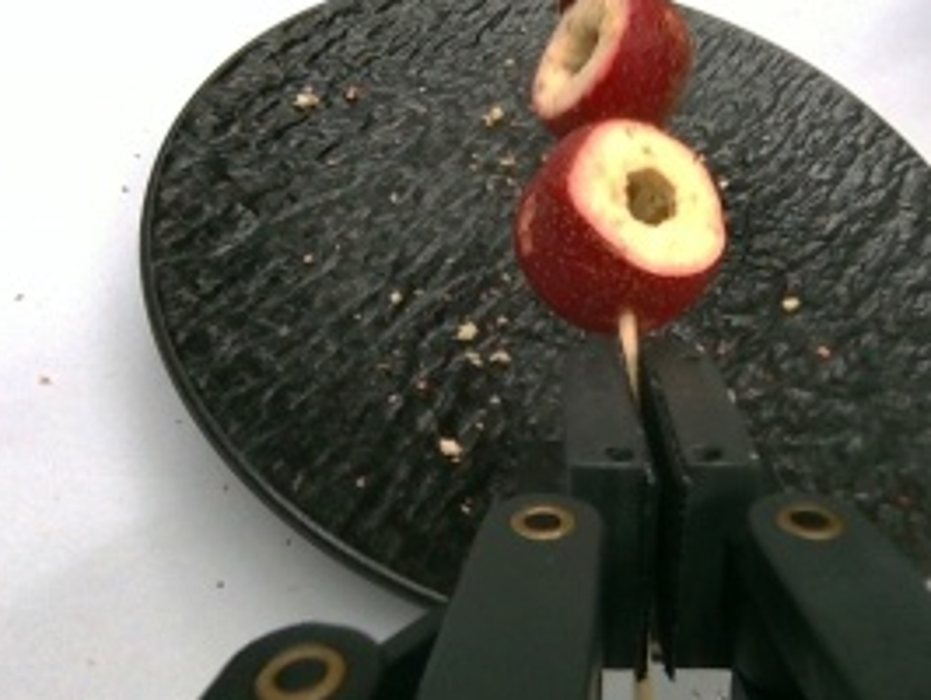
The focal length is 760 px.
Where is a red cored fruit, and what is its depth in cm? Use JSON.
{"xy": [621, 232], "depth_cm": 9.7}
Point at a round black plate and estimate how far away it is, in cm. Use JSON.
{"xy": [327, 264], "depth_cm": 17.0}
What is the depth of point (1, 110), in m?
0.19
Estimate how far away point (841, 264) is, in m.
0.21
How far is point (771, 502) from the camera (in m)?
0.07
